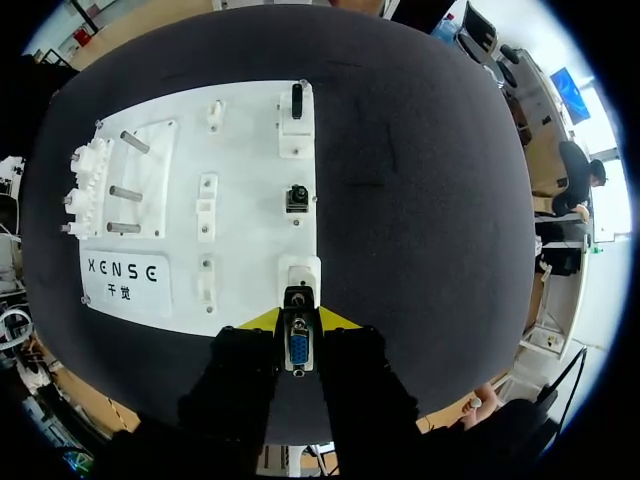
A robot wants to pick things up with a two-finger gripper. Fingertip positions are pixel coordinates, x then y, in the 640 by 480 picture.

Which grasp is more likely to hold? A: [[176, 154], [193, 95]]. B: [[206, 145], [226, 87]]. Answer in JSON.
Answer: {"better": "B", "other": "misses"}

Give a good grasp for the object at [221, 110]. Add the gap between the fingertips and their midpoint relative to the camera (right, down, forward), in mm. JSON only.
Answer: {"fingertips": [[200, 114], [233, 113]], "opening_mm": 35, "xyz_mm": [-90, -118, 169]}

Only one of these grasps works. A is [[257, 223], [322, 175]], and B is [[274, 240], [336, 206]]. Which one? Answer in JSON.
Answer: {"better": "A", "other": "slips"}

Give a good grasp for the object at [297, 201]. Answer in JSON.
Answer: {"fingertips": [[272, 203], [318, 203]]}

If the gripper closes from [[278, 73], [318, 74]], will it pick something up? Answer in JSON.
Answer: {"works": false, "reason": "misses"}

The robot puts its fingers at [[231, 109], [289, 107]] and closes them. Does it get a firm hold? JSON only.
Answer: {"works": false, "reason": "finger_hits_object"}

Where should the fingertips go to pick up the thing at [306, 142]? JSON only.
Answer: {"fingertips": [[268, 116], [322, 108]]}

